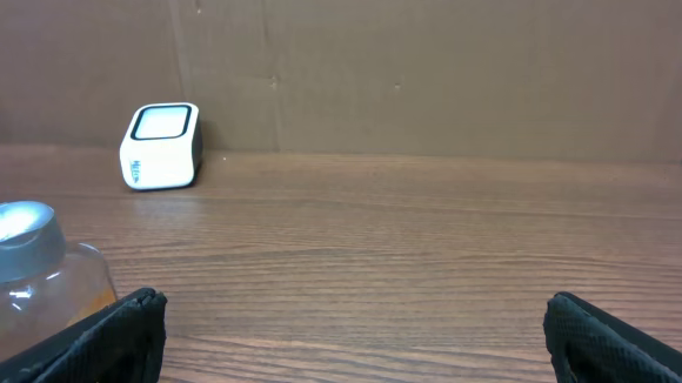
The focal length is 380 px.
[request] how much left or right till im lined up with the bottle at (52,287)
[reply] Roughly 0.144 metres left for the bottle at (52,287).
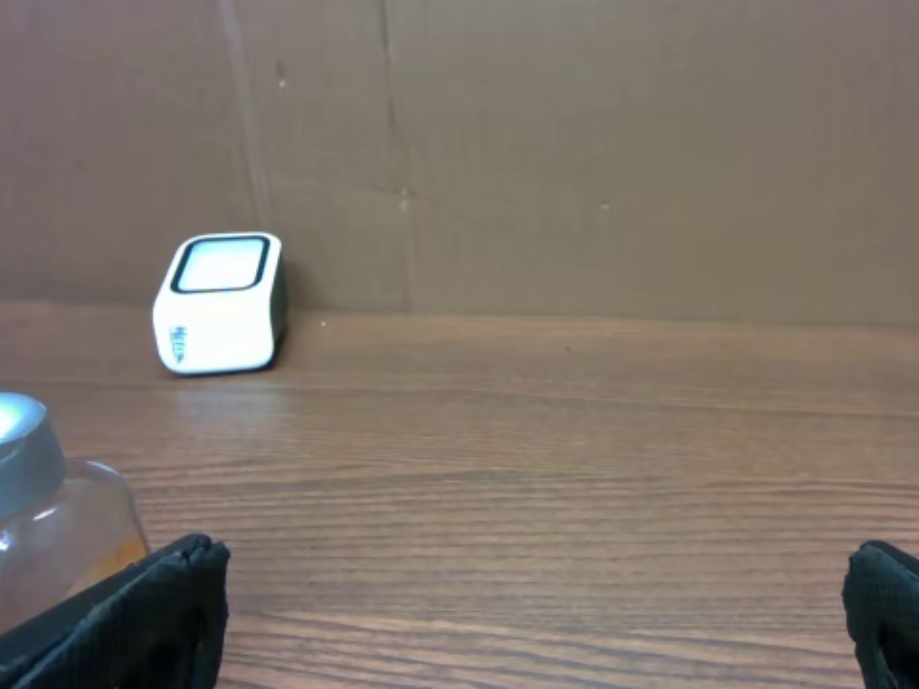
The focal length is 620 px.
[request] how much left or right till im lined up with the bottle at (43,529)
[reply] Roughly 0.144 metres left for the bottle at (43,529).
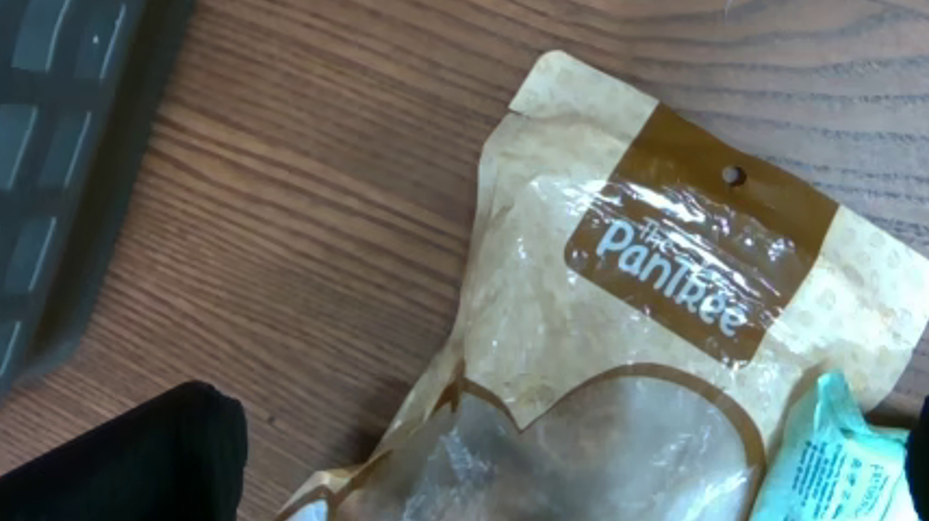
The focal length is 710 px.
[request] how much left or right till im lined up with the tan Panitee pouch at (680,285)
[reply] Roughly 0.036 metres right for the tan Panitee pouch at (680,285).
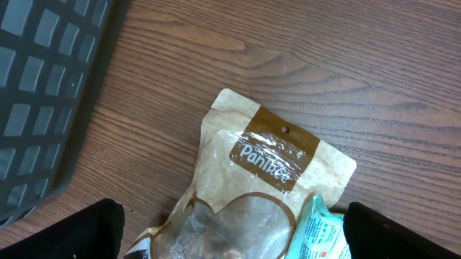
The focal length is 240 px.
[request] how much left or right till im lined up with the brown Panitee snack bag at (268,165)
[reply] Roughly 0.036 metres right for the brown Panitee snack bag at (268,165).
